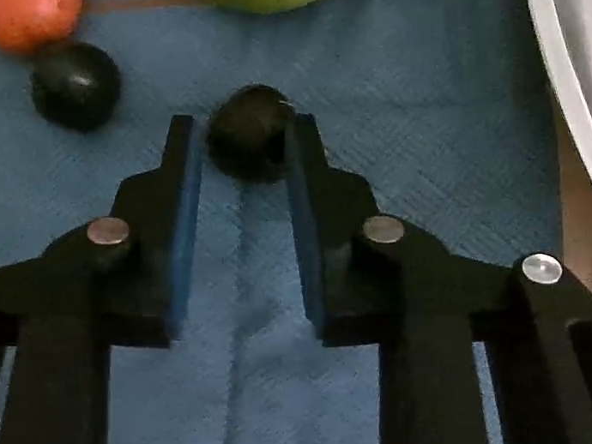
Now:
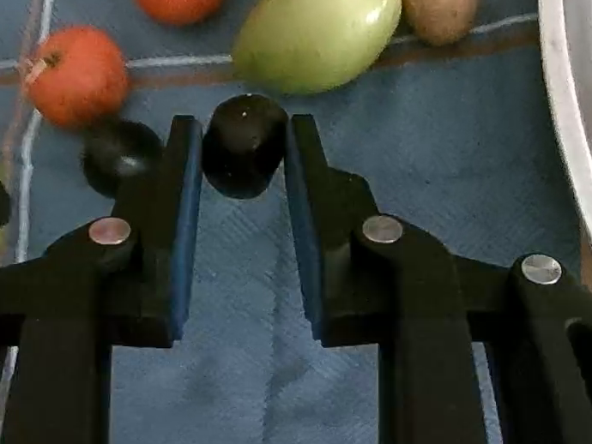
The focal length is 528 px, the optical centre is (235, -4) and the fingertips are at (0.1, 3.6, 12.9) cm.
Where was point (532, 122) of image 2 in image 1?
[506, 53]
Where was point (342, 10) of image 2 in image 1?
out of view
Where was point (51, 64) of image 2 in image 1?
out of view
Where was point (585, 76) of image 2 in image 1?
[564, 3]
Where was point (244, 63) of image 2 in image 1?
out of view
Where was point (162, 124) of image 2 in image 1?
[119, 50]
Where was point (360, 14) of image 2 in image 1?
out of view
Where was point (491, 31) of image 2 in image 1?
out of view
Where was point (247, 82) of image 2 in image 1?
[211, 5]
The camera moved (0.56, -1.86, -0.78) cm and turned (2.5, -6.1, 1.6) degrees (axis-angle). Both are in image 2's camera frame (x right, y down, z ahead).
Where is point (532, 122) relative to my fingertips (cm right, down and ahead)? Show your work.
Match in image 1: (506, 53)
Lens distortion: too large to triangulate
Depth ≈ 13.8 cm
Right of the camera ≈ 8.9 cm
Down from the camera ≈ 3.8 cm
From the fingertips = (right, down, depth) - fingertips = (8.9, 3.8, 13.8) - (0.1, 3.6, 12.9) = (8.8, 0.2, 0.9) cm
Is that point where the fingertips would close? no
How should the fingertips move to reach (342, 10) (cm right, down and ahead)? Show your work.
Match in image 1: out of view, so can't triangulate
Depth ≈ 14.0 cm
Right of the camera = (x - centre x) · depth / focal length = (342 - 235) · 14.0 / 528 = 2.8 cm
Down from the camera = (y - centre y) · depth / focal length = (10 - (-4)) · 14.0 / 528 = 0.4 cm
From the fingertips = (right, down, depth) - fingertips = (2.8, 0.4, 14.0) - (0.1, 3.6, 12.9) = (2.7, -3.2, 1.1) cm
Is that point where the fingertips would close? no
